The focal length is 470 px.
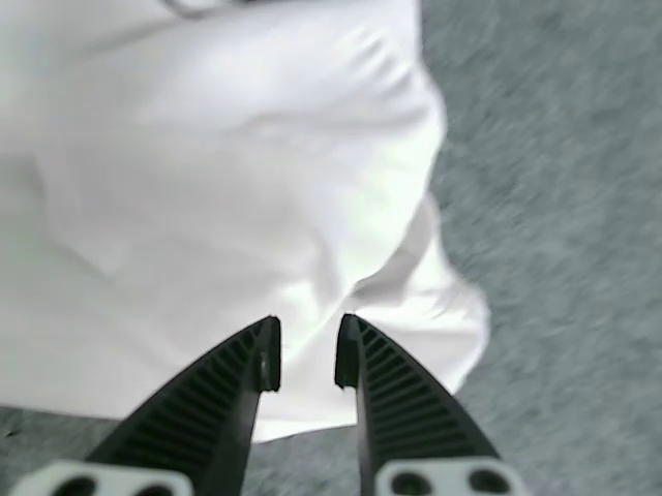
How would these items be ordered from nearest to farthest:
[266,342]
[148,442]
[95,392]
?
[148,442]
[266,342]
[95,392]

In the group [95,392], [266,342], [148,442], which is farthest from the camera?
[95,392]

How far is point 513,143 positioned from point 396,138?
5.3 centimetres

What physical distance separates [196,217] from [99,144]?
51 mm

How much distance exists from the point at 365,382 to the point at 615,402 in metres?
0.164

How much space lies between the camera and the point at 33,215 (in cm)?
19.9

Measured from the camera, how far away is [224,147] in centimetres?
20.4

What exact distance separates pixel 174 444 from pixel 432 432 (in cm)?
4.7

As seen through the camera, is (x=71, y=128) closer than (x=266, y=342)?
No

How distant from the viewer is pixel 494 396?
0.206 m

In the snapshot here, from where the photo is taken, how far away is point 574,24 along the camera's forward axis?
0.213 m

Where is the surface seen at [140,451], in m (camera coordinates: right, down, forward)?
(-0.034, 0.035, 0.080)

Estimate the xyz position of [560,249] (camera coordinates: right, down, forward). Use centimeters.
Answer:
(9.9, 0.1, 20.9)

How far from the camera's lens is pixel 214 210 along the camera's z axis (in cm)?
20.2

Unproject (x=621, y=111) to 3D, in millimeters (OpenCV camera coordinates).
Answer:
(128, -62, 212)

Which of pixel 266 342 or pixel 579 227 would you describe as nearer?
pixel 266 342

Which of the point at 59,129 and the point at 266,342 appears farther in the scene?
the point at 59,129

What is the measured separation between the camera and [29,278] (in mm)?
199

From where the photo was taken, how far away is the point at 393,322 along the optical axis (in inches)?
7.93

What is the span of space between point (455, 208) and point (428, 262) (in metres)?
0.027

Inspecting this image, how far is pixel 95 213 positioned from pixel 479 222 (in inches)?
6.56

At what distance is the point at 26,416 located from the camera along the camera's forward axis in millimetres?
198

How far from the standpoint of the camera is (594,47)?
21.3 centimetres
